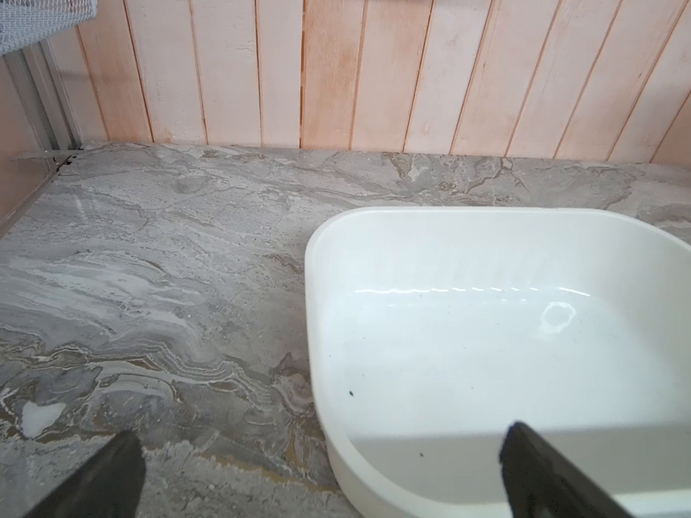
the white tub at <483, 318> less than 0.1 metres from the end effector fingertips
Return a boolean.
False

